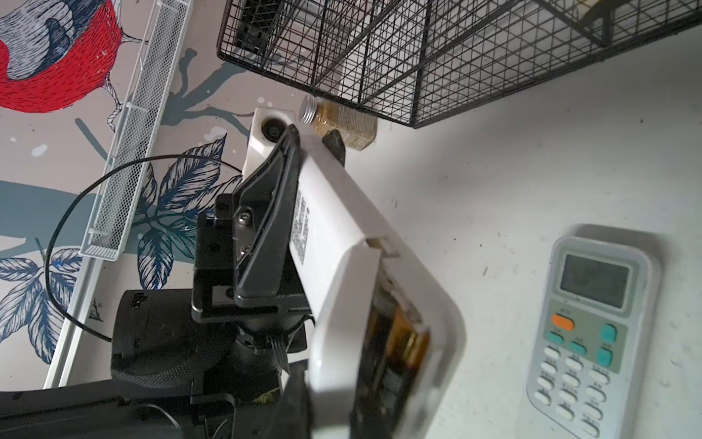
What's the range from the camera to the point at (x=26, y=81) in cm?
51.9 centimetres.
Does the point at (x=255, y=315) lie farther from the camera than the white battery cover seen at (x=338, y=310)?
Yes.
Check whether the distance from the camera to the point at (x=302, y=370) exceeds 20 centimetres.
No.
